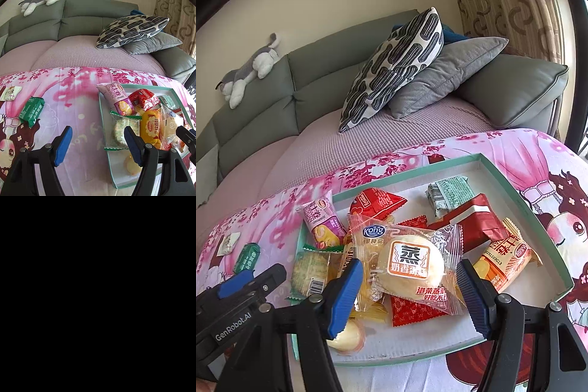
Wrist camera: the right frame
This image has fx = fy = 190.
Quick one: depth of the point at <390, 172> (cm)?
32.2 cm.
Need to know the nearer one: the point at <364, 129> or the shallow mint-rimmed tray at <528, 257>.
The shallow mint-rimmed tray at <528, 257>.
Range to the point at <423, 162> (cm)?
31.6 cm.
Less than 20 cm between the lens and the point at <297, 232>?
No.
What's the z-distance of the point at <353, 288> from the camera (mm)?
94 mm.
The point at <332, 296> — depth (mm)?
76 mm.
